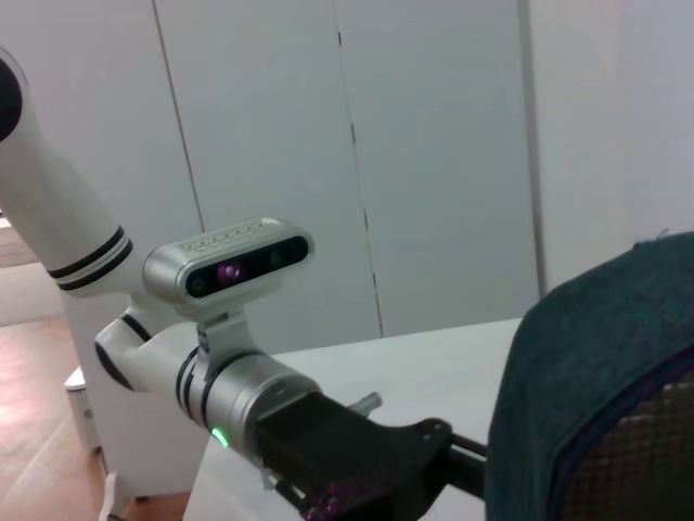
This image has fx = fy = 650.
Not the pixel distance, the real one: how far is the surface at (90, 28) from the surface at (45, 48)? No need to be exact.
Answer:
0.1 m
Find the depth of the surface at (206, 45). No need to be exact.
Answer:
1.2 m
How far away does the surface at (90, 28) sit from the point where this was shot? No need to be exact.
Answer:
1.2 m
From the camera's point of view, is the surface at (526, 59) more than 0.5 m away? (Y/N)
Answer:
Y
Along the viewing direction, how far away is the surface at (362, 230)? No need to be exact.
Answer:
1.3 m
